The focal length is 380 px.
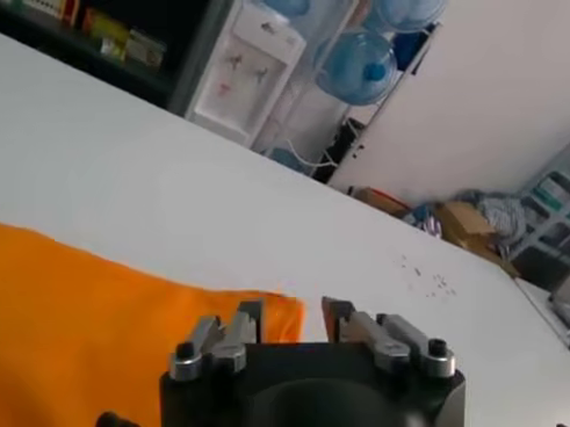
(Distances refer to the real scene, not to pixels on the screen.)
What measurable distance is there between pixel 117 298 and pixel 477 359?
1.425 ft

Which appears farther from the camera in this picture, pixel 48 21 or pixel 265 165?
pixel 48 21

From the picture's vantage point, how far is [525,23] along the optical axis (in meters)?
1.796

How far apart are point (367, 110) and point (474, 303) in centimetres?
147.7

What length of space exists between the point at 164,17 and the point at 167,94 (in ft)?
1.067

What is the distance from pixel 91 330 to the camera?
0.241 metres

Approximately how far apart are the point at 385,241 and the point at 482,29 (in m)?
1.653

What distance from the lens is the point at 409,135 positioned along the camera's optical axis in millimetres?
2065

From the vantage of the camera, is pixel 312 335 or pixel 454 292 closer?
pixel 312 335

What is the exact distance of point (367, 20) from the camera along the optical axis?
1.460 m

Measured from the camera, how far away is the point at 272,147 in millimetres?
1705

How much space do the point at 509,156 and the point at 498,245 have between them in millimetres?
527

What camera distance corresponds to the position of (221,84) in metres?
1.441

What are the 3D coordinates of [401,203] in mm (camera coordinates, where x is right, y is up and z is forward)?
(701, 59, 2331)

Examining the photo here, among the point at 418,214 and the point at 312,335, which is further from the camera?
the point at 418,214

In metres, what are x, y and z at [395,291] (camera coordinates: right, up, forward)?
(0.144, -0.102, 0.502)

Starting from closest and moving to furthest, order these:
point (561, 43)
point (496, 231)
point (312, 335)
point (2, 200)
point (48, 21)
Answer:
point (2, 200), point (312, 335), point (48, 21), point (561, 43), point (496, 231)

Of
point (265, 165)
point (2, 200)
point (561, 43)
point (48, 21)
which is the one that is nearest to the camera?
point (2, 200)

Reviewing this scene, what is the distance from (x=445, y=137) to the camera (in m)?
2.107

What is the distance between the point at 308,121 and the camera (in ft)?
6.349

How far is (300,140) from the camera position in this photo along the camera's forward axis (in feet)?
6.547

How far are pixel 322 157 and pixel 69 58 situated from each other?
1232 millimetres

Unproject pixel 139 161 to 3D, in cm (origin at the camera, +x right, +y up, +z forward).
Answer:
(-15.9, 5.6, 41.7)
